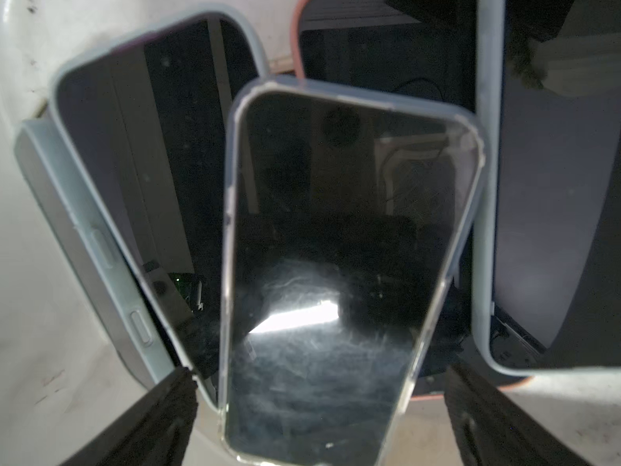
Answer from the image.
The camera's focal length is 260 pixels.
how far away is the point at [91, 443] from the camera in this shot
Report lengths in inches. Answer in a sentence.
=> From the viewpoint of this photo, the point at [91, 443] is 2.5 in away.
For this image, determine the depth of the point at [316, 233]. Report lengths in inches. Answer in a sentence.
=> The point at [316, 233] lies at roughly 3.5 in from the camera.
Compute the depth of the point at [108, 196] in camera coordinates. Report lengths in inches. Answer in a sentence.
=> In this image, the depth of the point at [108, 196] is roughly 4.3 in.
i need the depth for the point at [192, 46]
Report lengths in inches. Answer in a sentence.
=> The image puts the point at [192, 46] at a depth of 3.2 in.
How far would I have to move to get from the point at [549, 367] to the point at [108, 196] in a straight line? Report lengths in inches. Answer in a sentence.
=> From the point at [549, 367] to the point at [108, 196] it is 7.3 in.
